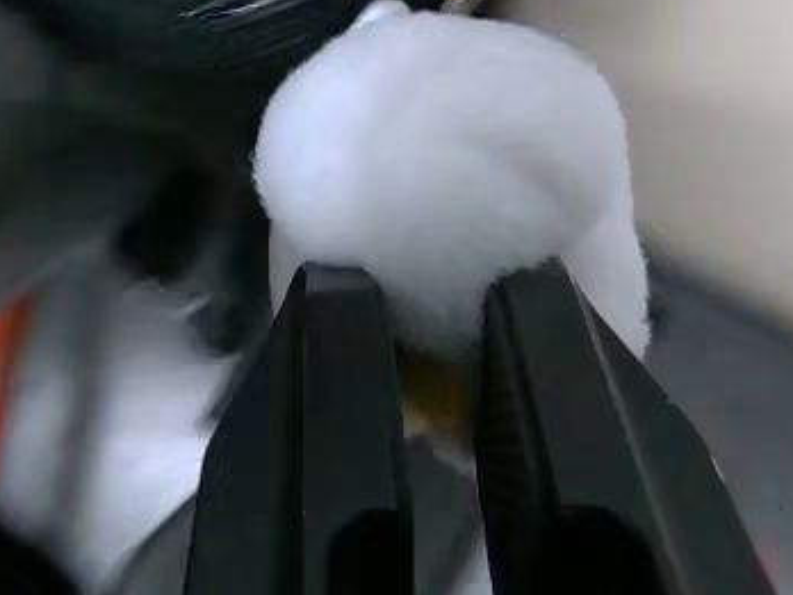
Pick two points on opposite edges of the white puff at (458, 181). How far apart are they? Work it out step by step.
Actual size ~ 3.9 cm
Edges: (253, 175), (631, 187)
Apparent size = sqrt((631 - 253)**2 + (187 - 175)**2) = 378 px
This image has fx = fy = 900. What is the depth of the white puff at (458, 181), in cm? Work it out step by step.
Distance = focal length * actual size / apparent size = 900 * 3.9 / 378 = 9.3 cm
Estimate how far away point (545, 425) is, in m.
0.067
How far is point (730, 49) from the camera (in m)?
0.149
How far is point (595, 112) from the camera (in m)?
0.091
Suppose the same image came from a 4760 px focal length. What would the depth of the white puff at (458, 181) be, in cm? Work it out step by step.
Distance = focal length * actual size / apparent size = 4760 * 3.9 / 378 = 49.1 cm
